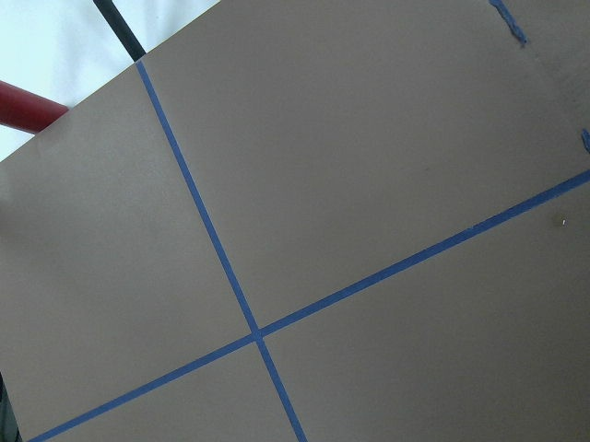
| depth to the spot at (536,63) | 17.0in |
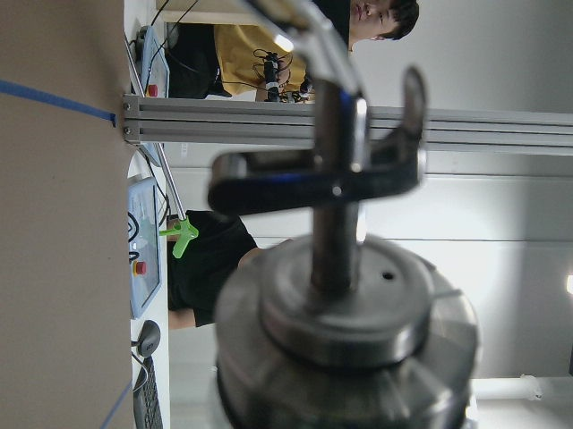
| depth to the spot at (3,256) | 12.7in |
